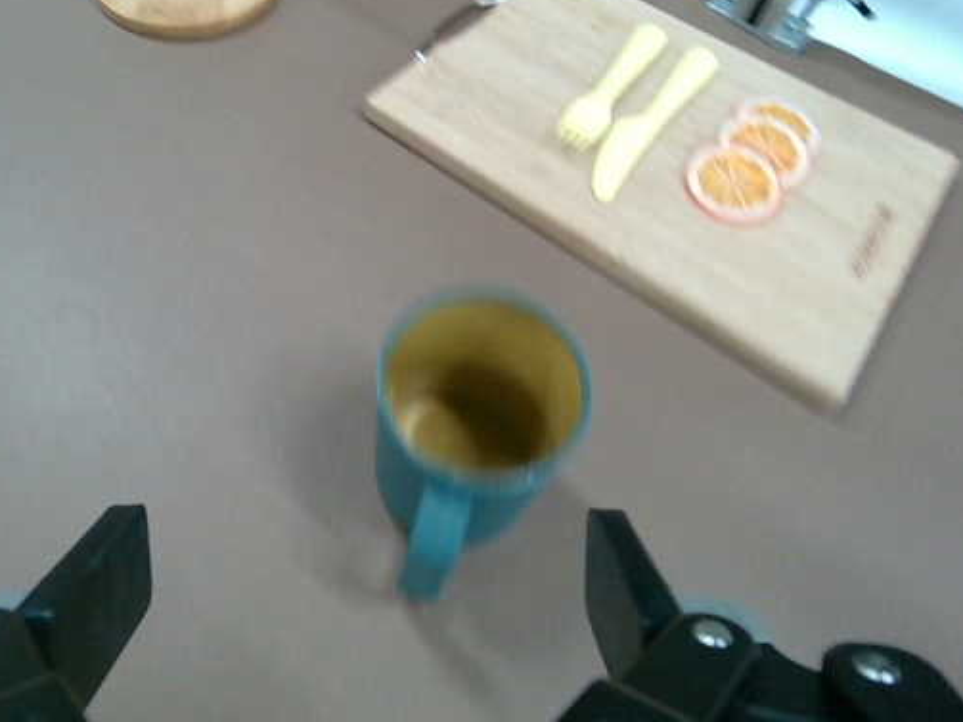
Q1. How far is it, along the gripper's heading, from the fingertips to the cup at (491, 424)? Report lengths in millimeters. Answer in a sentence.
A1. For the fingertips to be even with the cup at (491, 424), the arm must advance 201 mm.

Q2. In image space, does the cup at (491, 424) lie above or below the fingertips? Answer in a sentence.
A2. The cup at (491, 424) appears above the fingertips in the image.

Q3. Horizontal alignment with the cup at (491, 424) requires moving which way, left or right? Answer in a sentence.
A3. With respect to the fingers, the cup at (491, 424) is located on the right.

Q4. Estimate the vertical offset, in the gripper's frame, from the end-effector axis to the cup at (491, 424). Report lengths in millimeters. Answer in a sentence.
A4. For the arm to point straight at the cup at (491, 424), its up/down shift in the end effector's frame is 32 mm down.

